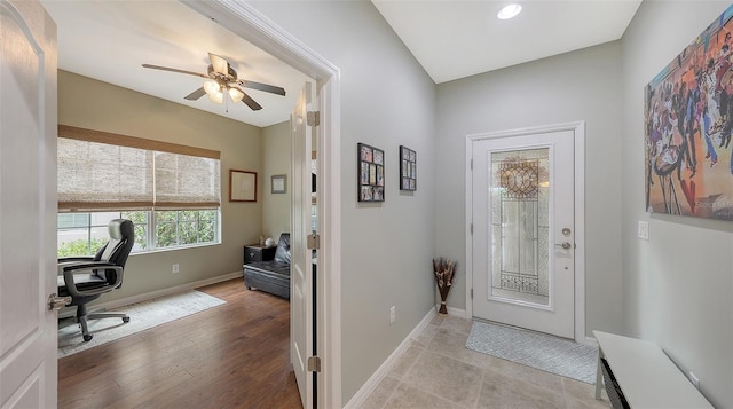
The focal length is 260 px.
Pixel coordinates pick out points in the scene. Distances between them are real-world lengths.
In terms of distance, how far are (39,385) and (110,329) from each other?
8.57 feet

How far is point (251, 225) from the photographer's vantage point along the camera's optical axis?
491 centimetres

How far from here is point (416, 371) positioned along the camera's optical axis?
2.03m

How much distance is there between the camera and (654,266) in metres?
1.66

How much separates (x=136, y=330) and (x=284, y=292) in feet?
5.02

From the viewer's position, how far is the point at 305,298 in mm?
1575

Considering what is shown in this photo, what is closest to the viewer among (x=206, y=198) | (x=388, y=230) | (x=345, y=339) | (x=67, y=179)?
(x=345, y=339)

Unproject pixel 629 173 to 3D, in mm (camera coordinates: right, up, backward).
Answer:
(2140, 252, -2082)

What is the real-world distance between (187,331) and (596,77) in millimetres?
4732

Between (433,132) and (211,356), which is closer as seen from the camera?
(211,356)

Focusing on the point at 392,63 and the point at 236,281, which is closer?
the point at 392,63

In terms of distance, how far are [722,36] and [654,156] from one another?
78 centimetres

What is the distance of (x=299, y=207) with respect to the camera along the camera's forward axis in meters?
1.73

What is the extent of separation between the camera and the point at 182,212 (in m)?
4.05

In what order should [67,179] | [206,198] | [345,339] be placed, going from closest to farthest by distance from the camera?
1. [345,339]
2. [67,179]
3. [206,198]

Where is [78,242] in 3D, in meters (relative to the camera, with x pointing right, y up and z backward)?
(-3.50, -0.46, -3.11)

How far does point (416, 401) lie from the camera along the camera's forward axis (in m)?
1.72

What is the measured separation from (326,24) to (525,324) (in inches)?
125

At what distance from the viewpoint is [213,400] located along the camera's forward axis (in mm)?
1771

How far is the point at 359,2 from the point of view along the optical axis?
1.73 meters

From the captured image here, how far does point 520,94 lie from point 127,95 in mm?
4731

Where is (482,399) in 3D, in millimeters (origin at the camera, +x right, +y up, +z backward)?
(792, -1326, -1741)

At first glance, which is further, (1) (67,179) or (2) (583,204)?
(1) (67,179)
